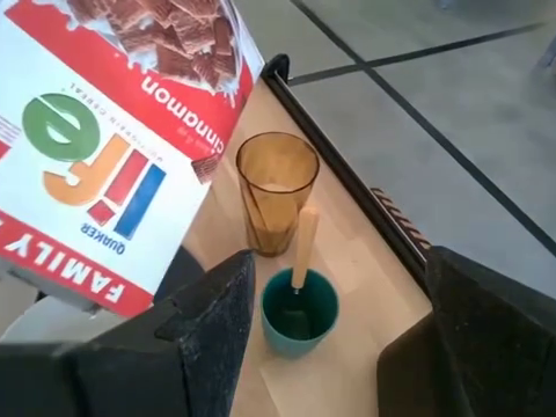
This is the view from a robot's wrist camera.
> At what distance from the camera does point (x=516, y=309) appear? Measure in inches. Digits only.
2.6
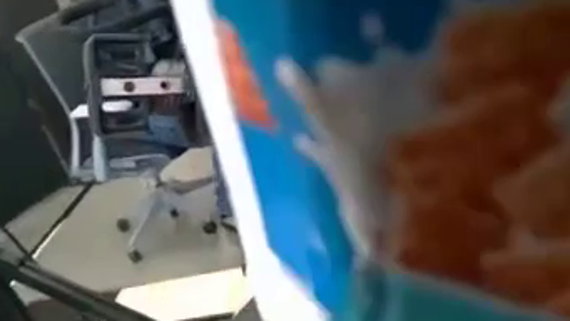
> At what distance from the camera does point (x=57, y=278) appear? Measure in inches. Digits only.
25.8
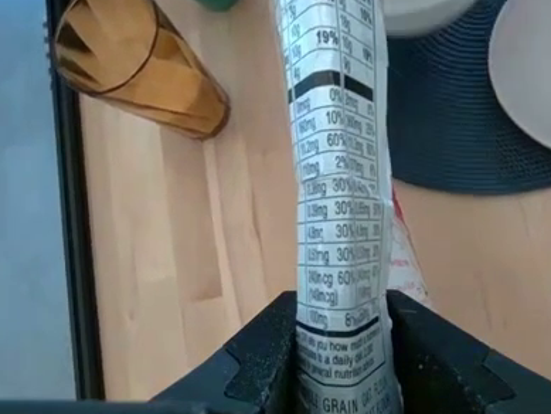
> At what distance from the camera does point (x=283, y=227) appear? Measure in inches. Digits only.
17.3
